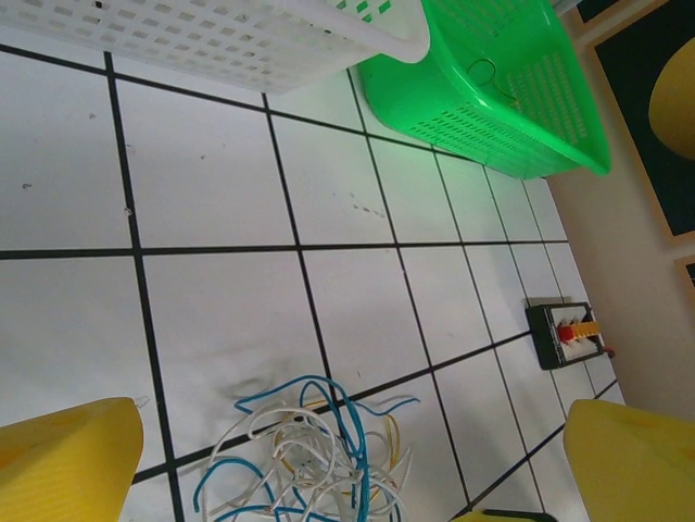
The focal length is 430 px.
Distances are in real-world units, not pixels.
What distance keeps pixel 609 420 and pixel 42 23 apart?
26.1 cm

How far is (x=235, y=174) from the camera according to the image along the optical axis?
26.2 centimetres

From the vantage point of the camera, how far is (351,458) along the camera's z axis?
250 millimetres

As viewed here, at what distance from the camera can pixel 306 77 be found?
0.893ft

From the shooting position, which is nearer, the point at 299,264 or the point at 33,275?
the point at 33,275

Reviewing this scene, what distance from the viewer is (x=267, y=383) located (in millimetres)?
233

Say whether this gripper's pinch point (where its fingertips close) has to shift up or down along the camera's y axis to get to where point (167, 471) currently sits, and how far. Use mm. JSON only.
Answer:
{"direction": "down", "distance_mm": 57}

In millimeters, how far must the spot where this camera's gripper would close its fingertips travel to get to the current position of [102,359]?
140

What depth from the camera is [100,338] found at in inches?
7.33

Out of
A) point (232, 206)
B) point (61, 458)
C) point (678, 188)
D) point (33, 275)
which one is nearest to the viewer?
point (61, 458)

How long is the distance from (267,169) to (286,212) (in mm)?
31

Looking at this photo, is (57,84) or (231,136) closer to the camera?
(57,84)

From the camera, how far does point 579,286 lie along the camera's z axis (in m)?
0.593

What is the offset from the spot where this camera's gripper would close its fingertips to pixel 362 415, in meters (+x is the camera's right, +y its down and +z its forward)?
(0.009, 0.061, 0.176)

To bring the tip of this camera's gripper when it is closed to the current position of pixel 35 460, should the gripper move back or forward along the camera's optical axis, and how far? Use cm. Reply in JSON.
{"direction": "back", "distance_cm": 2.8}

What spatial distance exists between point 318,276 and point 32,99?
17.5 cm

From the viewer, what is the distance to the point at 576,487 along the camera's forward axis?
1.374 feet

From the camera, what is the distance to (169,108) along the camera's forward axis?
24.5 cm

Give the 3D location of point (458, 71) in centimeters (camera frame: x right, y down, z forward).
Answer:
(7.7, -13.1, 29.1)

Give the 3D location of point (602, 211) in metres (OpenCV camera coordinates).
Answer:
(0.391, -0.079, 0.648)

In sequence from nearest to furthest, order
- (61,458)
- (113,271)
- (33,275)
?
1. (61,458)
2. (33,275)
3. (113,271)

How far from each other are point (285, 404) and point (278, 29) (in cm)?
19.3

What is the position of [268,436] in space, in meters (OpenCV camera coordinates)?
(-0.040, 0.091, 0.224)

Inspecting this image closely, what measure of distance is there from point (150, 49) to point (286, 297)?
0.153 meters

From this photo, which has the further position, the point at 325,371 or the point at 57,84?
the point at 325,371

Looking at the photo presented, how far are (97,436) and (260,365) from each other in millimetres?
156

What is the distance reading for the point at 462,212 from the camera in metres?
0.435
